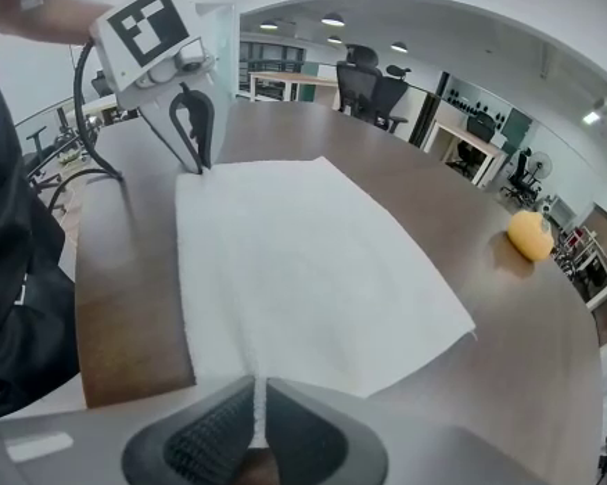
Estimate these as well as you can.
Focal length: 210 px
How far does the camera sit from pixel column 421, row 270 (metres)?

0.21 metres

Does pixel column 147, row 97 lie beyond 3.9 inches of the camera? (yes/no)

yes

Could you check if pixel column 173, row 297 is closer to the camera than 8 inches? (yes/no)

yes

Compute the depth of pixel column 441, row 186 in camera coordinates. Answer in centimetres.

41 centimetres

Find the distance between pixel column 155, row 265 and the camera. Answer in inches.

6 inches

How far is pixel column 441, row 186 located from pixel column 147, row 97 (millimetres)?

506 millimetres

